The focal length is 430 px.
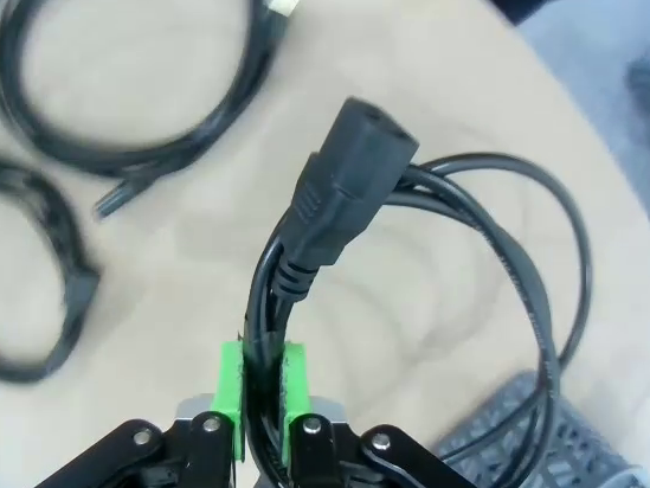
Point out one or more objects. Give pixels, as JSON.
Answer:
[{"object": "coiled black cable", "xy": [348, 188]}]

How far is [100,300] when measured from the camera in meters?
0.245

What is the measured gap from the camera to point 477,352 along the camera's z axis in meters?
0.273

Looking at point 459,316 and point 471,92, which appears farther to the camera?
point 459,316

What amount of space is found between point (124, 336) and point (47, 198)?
10.1cm

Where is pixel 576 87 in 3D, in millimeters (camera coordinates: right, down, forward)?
(726, -455, 1043)

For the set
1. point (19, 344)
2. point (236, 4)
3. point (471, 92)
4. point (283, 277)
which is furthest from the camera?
point (19, 344)

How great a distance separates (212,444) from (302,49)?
0.640 ft

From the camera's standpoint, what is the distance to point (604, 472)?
16.7 centimetres

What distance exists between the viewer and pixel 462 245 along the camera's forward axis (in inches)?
9.86

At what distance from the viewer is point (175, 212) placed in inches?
9.20

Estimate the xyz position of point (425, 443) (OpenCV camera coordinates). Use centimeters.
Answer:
(7.6, 14.8, 29.3)

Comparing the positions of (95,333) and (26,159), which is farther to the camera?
(95,333)

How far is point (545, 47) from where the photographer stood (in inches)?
39.74

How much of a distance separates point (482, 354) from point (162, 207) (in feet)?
0.737

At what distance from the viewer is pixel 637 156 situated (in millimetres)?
1104

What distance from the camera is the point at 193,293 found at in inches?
9.76

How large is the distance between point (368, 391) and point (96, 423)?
8.00 inches
